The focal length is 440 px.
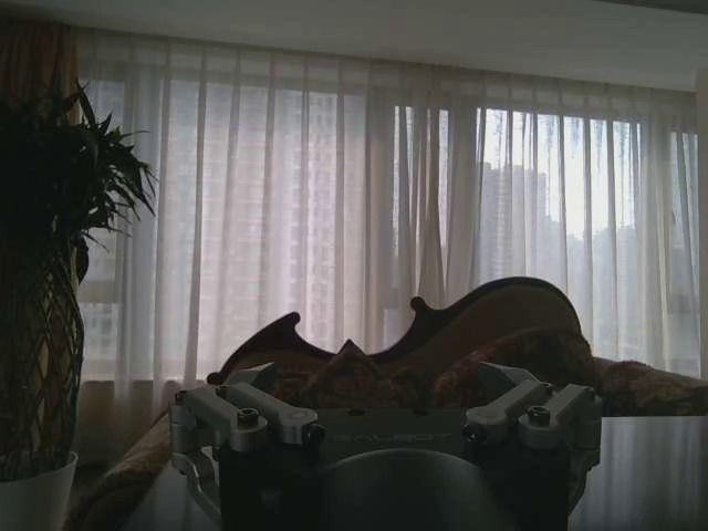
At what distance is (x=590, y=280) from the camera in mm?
2705

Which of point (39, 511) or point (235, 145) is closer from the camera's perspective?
point (39, 511)

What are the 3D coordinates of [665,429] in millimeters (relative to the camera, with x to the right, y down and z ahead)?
(480, 249, 661)

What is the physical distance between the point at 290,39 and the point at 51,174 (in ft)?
4.380

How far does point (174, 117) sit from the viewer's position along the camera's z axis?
2.381 meters

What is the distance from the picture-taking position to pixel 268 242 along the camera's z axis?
2430 millimetres

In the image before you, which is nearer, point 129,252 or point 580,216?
point 129,252

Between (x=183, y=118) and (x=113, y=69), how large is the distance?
0.450 meters

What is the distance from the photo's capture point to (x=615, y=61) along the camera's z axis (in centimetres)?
229.0

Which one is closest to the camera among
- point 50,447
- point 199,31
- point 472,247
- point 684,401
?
point 684,401

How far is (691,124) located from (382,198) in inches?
85.81

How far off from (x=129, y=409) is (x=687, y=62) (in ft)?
11.379

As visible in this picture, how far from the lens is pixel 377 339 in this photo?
249.9cm

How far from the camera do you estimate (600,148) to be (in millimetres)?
2768

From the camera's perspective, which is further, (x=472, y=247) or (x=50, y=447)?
(x=472, y=247)

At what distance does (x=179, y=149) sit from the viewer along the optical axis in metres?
2.378

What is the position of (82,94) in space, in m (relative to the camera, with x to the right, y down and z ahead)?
(-1.024, -0.657, 1.625)

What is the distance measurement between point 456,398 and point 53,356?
71.33 inches

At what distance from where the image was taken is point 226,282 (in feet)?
7.830

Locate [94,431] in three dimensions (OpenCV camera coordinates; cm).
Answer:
(-136.9, 86.2, 227.0)

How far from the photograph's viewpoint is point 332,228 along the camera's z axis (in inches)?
97.91

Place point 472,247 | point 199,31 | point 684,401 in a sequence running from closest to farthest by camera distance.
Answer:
1. point 684,401
2. point 199,31
3. point 472,247

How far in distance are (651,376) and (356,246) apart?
151.7cm
